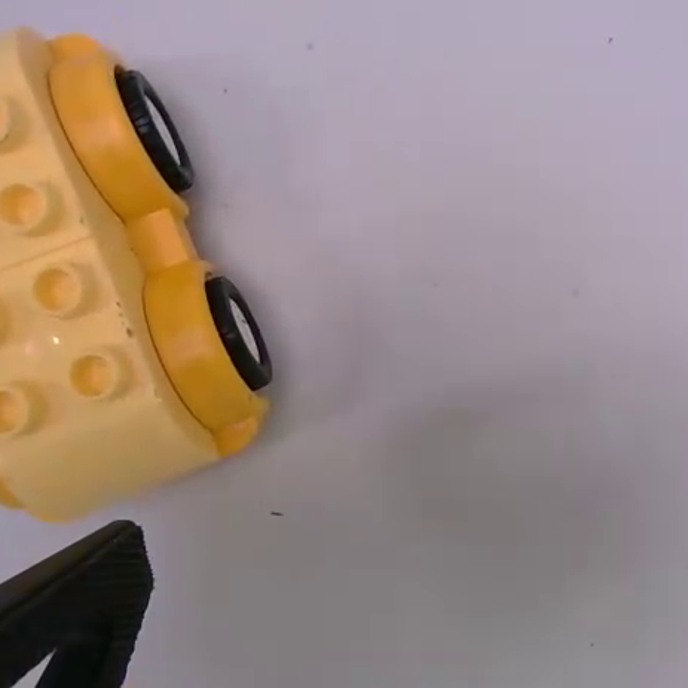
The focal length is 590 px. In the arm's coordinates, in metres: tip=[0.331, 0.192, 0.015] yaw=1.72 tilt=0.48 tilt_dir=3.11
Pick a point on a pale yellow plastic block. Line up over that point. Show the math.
Pale yellow plastic block: pixel (82, 419)
Spot straight below the gripper: (407, 482)
Gap right in the image: about -0.060 m
Gap up in the image: about 0.020 m
Image right, in the arm's axes = (cos(yaw), sin(yaw)) = (cos(1.72), sin(1.72)) = (-0.149, 0.989)
Image up, in the arm's axes = (-sin(yaw), cos(yaw)) = (-0.989, -0.149)
Move = gap right * image right + gap up * image up = -0.060 * (-0.149, 0.989) + 0.020 * (-0.989, -0.149) = (-0.011, -0.062) m
New position = tip + move = (0.331, 0.192) + (-0.011, -0.062) = (0.320, 0.130) m
Distance to move = sqrt((-0.011)^2 + (-0.062)^2) = 0.063 m
Lined up before the move (within 0.02 m)? 0.063 >= 0.02, so no
